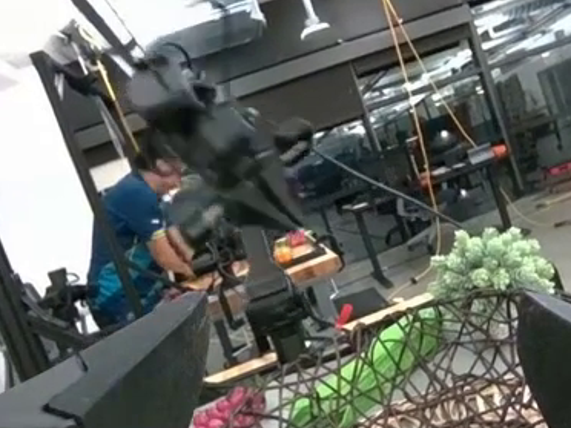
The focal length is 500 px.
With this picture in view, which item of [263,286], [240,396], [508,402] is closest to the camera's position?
[508,402]

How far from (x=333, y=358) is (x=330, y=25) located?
13.613 feet

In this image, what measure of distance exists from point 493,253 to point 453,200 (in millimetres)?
4076

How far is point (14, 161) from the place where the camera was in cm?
342.3

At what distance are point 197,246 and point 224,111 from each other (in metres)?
0.14

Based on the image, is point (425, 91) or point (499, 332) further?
point (425, 91)

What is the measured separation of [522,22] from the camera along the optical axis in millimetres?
4570

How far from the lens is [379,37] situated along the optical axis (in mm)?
4473

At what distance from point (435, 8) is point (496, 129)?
1259 millimetres

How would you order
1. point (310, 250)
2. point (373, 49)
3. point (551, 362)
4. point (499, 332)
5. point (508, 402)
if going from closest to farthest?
point (551, 362)
point (508, 402)
point (499, 332)
point (310, 250)
point (373, 49)

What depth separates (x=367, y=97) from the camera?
4.47 metres

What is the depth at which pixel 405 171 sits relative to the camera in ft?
14.12

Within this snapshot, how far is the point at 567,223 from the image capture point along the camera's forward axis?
3.99 m

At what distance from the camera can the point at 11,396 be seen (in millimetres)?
65

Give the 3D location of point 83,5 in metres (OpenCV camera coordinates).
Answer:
(-0.888, -0.923, 2.306)

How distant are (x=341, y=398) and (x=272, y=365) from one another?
0.35m

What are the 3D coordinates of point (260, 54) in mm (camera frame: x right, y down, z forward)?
(-207, -1368, 4360)

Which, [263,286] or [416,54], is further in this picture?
[416,54]

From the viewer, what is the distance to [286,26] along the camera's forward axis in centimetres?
437.1

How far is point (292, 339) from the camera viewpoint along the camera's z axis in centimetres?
76.7

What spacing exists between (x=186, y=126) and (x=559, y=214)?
4483 mm

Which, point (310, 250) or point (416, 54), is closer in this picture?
point (310, 250)

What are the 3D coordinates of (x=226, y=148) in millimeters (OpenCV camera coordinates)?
(-58, -66, 508)
